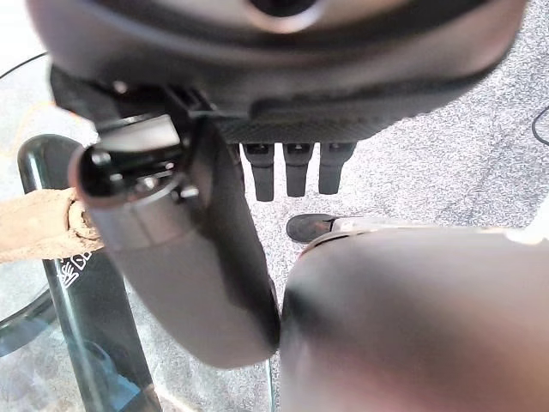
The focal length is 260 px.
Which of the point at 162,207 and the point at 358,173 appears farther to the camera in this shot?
the point at 358,173

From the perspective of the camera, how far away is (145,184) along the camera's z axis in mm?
55

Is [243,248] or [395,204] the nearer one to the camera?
[243,248]

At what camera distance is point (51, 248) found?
32.7 cm

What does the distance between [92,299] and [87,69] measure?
1.344 ft

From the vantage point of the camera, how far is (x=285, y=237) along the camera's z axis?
2.175ft

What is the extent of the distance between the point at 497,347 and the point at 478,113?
69.9 centimetres

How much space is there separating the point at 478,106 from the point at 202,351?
2.470 ft

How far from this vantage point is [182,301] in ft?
0.232

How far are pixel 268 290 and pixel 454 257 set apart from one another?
7.2 centimetres

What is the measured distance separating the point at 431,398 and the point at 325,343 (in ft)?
0.095

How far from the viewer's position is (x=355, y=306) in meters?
0.084

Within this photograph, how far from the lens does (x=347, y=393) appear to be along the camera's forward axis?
6.7 centimetres

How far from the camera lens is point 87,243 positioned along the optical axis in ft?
1.104

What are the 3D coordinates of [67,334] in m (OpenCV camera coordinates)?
(-0.285, 0.166, 0.357)

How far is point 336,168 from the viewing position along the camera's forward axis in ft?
0.389

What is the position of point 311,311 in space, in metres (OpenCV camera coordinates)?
(0.013, 0.033, 0.089)

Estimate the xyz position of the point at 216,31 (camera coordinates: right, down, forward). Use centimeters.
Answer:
(-1.0, -3.2, 4.6)

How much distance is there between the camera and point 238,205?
72mm

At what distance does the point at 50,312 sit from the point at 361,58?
50.3cm

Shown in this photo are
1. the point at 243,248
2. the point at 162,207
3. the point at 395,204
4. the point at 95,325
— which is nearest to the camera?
the point at 162,207

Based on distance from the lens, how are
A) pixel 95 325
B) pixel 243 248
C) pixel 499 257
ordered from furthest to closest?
pixel 95 325 > pixel 499 257 > pixel 243 248

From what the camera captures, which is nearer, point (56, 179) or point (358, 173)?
point (56, 179)
